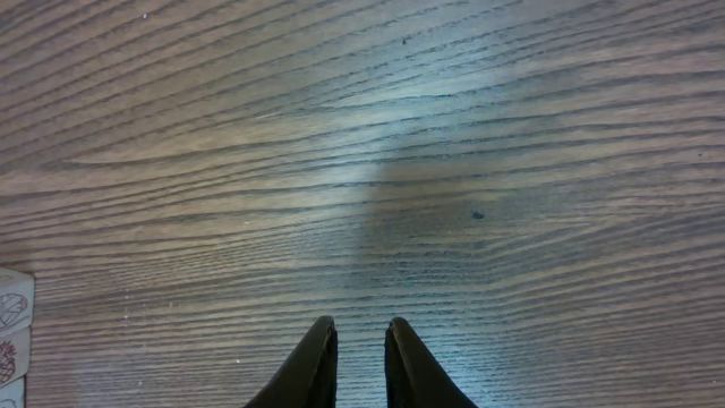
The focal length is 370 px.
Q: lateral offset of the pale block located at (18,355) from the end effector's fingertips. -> 18.8 cm to the left.
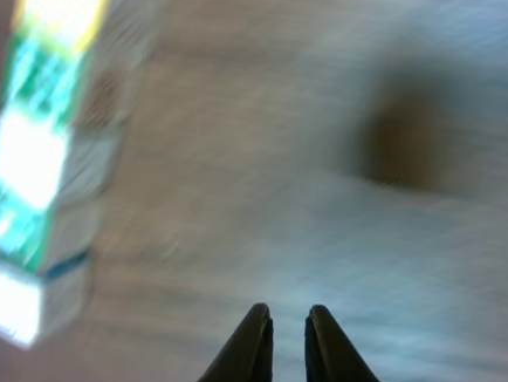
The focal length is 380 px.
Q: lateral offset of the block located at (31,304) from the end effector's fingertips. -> 11.0 cm to the left.
